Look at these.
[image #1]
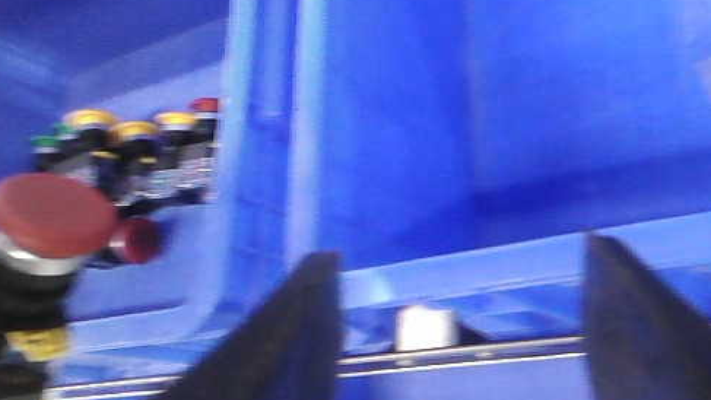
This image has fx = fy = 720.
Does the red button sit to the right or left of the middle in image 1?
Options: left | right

left

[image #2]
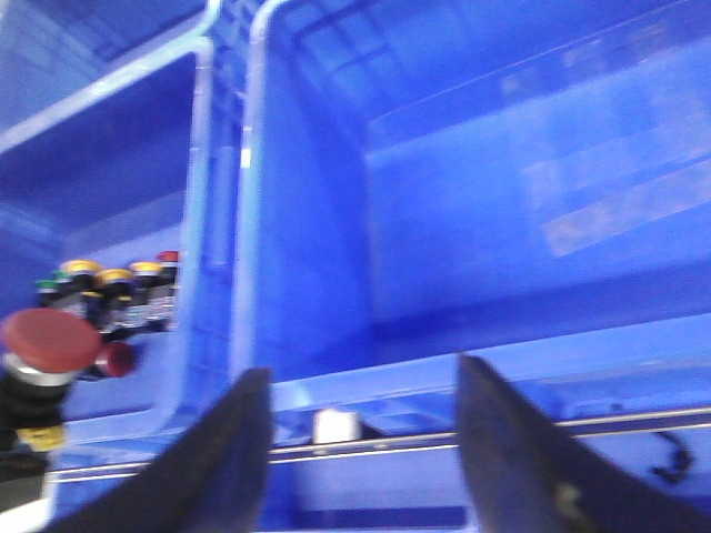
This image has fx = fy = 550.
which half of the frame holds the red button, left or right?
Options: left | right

left

